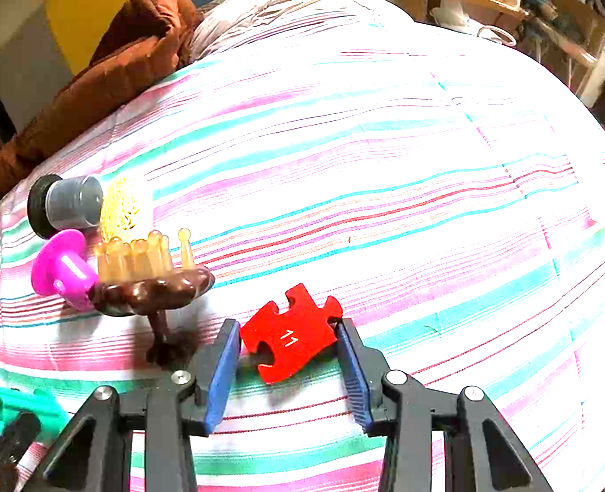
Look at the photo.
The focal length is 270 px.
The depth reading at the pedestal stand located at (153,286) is 3.8 in.
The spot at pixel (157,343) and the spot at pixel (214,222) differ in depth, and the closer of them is the spot at pixel (157,343).
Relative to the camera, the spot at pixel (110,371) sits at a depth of 5.2 in.
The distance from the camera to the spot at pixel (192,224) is 6.7 in.
